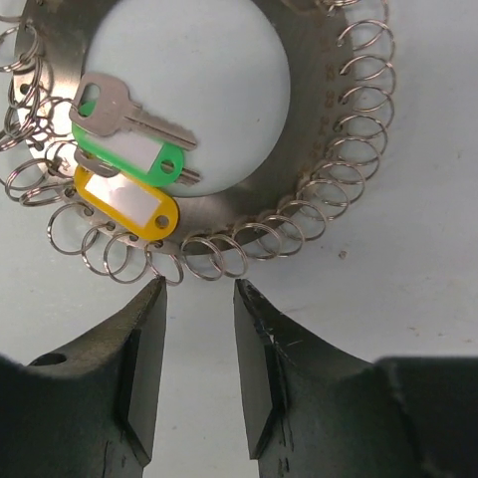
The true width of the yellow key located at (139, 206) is 2.0 cm.
